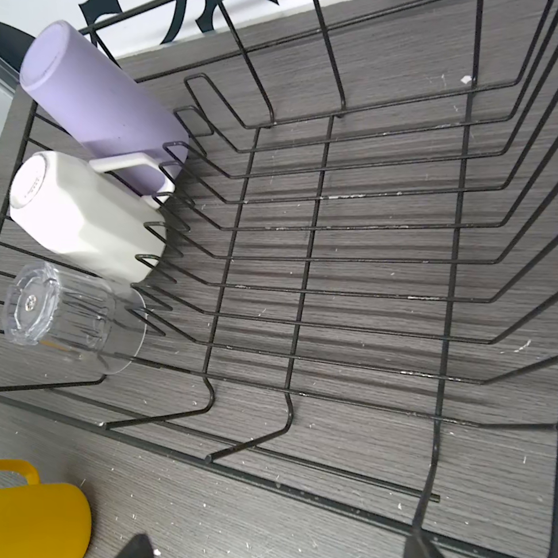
If you push the lilac tumbler at (72, 80) sideways from its left side, as seen from the camera, does it move away from the gripper or toward the gripper? -> Toward the gripper
Which direction, right or left, do you sweep the lilac tumbler at (72, 80) to get it closer to the gripper, as the camera sees it? -> Right
Judged from the camera's view, is the sentence 'the yellow mug at (34, 516) is not on the gripper's left' true or false? -> False
